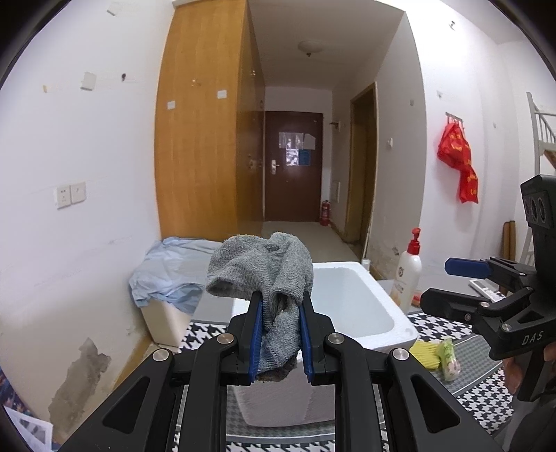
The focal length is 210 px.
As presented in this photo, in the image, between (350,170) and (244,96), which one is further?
(350,170)

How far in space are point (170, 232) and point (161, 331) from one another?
0.703 meters

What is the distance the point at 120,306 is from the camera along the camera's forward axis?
88.7cm

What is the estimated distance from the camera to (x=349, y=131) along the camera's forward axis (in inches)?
100.90

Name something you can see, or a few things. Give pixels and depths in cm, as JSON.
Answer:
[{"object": "grey towel", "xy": [268, 271], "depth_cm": 12.5}, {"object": "white foam box", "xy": [351, 303], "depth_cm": 28.3}]

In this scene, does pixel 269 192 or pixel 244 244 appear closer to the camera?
pixel 244 244

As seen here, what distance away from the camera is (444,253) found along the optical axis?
1.355 meters

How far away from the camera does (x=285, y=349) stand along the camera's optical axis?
0.314 feet

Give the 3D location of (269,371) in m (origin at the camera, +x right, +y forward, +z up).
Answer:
(-0.005, 0.094, -0.066)

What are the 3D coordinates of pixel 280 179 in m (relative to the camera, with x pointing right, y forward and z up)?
(0.015, 3.734, 1.117)

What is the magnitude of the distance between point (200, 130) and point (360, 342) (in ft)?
4.603

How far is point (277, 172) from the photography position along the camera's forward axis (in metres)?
3.697

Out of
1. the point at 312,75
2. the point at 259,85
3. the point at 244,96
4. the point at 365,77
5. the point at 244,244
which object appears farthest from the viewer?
the point at 312,75

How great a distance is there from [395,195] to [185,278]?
1.693 metres

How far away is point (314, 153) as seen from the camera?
357.4 cm

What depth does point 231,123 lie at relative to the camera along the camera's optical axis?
1159 mm

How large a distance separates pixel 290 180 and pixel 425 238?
279.7cm

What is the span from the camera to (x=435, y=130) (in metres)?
1.041
